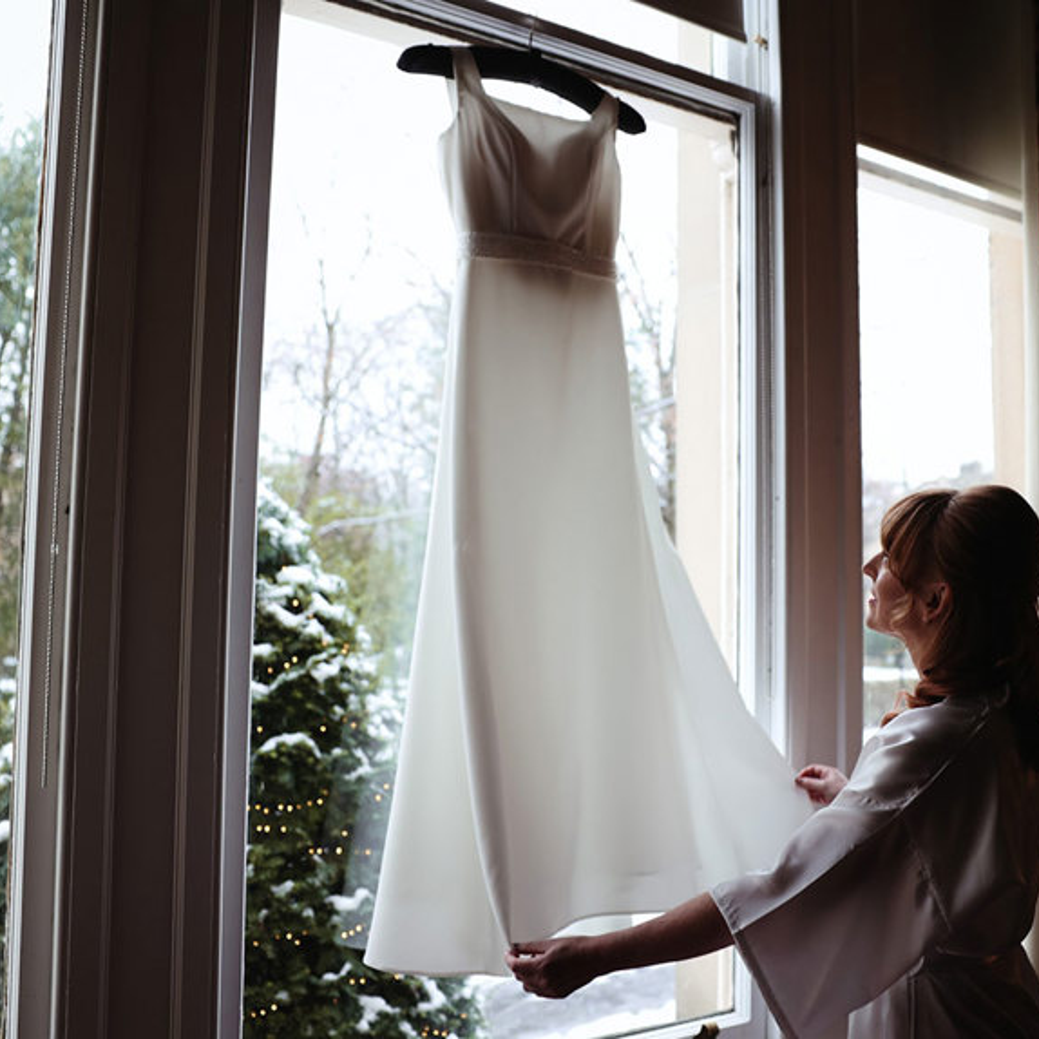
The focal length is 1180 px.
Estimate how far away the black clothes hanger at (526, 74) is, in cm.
167.2
